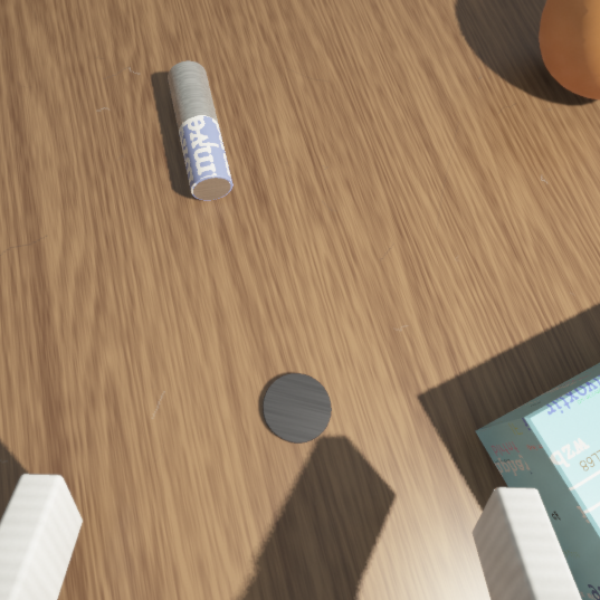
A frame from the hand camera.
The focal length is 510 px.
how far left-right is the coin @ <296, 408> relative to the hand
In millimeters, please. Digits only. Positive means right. +5
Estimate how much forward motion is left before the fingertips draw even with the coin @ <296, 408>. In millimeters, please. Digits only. 37
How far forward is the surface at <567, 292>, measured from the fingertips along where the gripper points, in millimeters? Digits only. 84
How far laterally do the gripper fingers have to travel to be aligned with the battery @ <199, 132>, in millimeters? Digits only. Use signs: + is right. -28
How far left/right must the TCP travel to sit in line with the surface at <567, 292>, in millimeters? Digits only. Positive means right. +101
